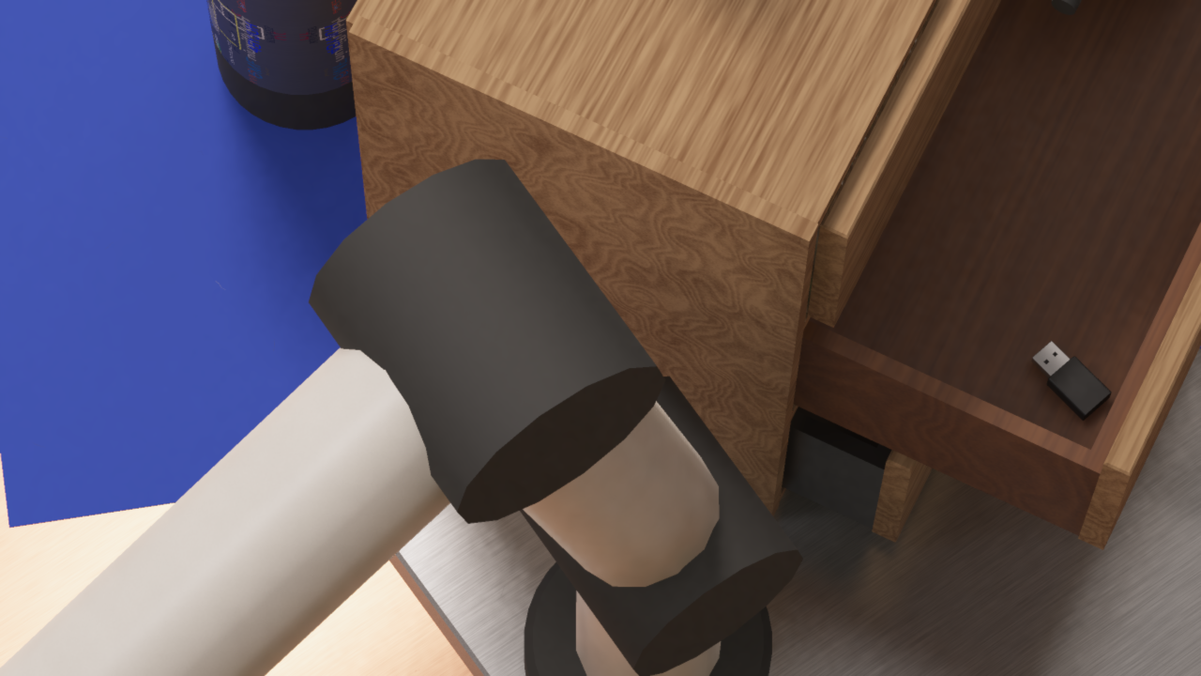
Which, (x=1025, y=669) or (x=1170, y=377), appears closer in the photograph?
(x=1170, y=377)

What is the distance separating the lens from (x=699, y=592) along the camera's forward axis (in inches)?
67.92

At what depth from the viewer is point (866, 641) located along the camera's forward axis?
6.423 feet

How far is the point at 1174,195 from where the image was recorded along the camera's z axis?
6.271 feet

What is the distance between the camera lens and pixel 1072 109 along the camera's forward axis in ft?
6.322

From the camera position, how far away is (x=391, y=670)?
263.1 centimetres

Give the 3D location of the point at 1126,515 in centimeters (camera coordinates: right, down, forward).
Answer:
(24.4, 8.2, 198.1)

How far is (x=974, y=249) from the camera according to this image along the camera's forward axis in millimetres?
1901

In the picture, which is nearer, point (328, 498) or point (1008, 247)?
point (328, 498)

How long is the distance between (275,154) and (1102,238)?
40.7cm

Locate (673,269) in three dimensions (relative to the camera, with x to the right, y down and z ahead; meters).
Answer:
(0.030, -0.028, 1.764)

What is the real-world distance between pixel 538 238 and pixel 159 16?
0.665 m

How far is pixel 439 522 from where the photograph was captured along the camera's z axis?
197.7cm

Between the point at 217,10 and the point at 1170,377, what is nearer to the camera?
the point at 1170,377

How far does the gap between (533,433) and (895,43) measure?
0.348 metres

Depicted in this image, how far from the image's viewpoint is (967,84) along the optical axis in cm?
193.1

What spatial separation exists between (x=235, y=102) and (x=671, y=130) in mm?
419
